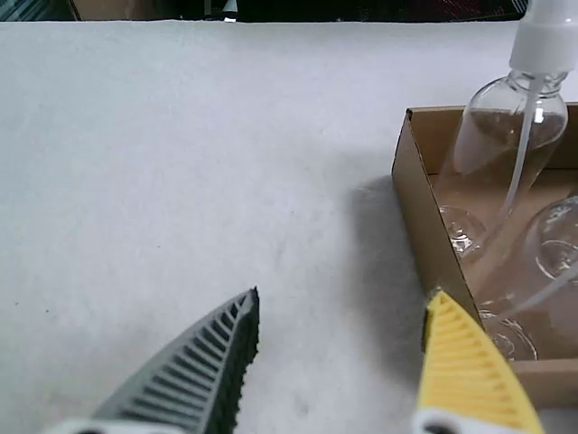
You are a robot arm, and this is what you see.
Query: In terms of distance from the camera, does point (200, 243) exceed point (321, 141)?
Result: no
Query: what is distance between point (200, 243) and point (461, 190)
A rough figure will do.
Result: 0.16 metres
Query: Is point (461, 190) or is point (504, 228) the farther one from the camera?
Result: point (504, 228)
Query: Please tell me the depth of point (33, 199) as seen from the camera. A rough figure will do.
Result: 0.30 metres
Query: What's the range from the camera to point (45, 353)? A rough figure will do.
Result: 0.23 metres
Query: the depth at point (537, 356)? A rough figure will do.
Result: 0.21 metres
